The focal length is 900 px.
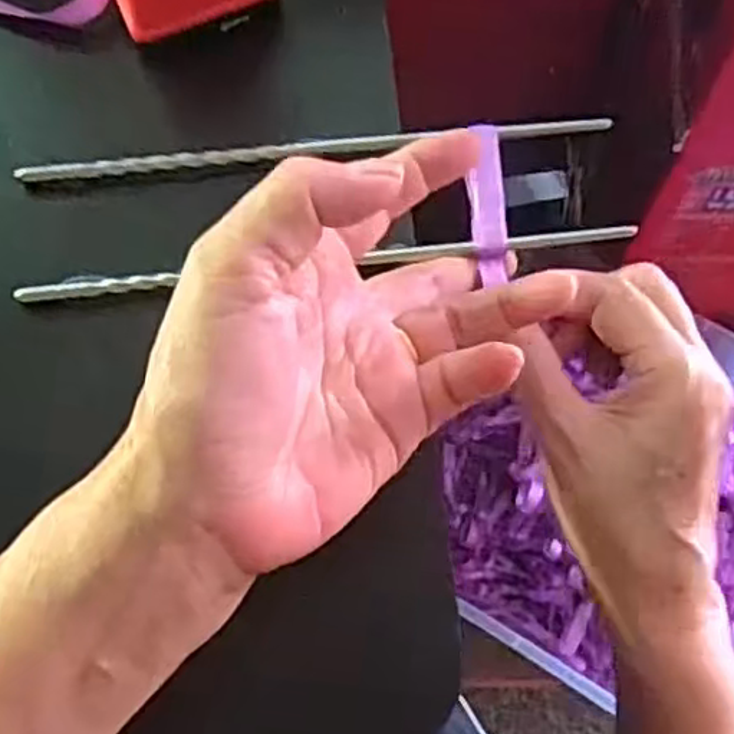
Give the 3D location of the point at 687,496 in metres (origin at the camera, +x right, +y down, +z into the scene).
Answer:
(0.105, 0.044, 0.291)

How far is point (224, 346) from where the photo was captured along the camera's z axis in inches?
8.59

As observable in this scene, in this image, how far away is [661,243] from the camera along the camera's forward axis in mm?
630

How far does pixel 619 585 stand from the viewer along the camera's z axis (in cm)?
29.5

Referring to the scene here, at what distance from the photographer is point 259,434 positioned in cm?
22.4

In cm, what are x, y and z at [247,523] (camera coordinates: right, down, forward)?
(-3.1, 4.1, 23.0)

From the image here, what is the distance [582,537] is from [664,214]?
1.227 ft

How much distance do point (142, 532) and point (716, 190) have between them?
1.607ft

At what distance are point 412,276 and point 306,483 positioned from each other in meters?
0.095

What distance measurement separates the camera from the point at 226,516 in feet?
0.741

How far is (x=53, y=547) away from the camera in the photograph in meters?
0.224

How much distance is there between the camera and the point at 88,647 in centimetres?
22.6

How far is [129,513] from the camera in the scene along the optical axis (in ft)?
0.722

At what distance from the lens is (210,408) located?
8.51 inches

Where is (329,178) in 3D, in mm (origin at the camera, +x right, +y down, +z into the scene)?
(-9, -46, 226)
